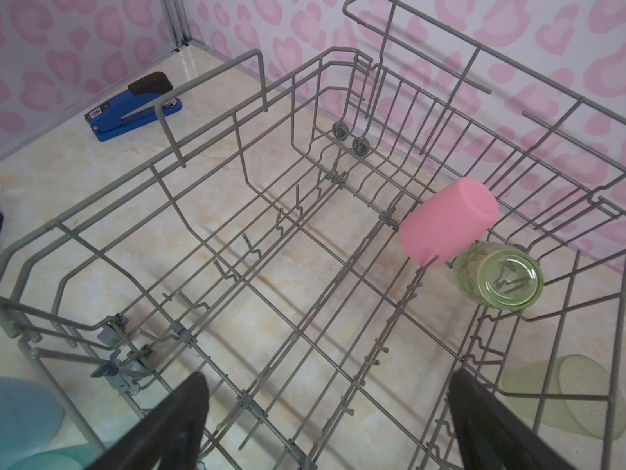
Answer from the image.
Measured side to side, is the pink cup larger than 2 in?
yes
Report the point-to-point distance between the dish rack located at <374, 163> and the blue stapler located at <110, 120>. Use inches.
18.3 in
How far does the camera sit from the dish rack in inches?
19.8 in
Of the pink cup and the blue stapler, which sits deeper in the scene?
the blue stapler
